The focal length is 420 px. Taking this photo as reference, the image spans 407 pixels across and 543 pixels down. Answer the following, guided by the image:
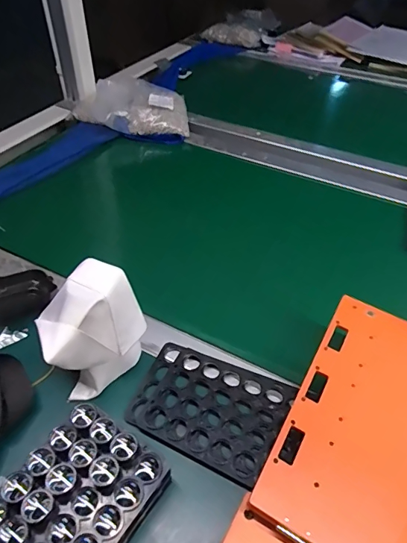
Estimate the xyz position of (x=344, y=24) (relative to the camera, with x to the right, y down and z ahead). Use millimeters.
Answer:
(433, -758, 1274)

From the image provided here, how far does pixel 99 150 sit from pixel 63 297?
1.685 ft

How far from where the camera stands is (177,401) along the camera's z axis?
422 mm

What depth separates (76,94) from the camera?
94.7 centimetres

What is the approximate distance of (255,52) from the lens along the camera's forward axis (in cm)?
120.3

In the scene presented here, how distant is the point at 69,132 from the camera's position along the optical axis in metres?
0.850

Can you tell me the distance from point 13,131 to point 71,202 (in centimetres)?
17.4

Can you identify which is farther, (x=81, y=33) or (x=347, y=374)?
(x=81, y=33)

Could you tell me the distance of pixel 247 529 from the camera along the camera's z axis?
317 millimetres

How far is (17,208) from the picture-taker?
73.9 centimetres

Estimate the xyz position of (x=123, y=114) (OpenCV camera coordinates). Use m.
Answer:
(-0.156, -0.304, 0.806)

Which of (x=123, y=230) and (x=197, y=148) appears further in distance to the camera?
(x=123, y=230)

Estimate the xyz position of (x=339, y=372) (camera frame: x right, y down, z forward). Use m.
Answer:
(0.126, 0.093, 0.384)

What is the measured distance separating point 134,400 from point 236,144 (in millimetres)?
552

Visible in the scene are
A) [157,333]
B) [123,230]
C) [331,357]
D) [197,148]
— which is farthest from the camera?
[123,230]

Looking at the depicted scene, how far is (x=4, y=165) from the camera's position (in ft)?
2.543

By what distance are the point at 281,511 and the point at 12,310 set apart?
0.370m

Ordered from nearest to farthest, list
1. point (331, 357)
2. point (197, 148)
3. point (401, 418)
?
point (401, 418), point (331, 357), point (197, 148)

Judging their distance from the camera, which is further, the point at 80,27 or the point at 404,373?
the point at 80,27

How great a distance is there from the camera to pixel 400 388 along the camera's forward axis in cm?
37.6

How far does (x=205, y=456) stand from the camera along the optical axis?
38.1cm

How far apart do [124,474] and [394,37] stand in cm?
135.5

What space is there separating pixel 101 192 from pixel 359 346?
2.269 ft
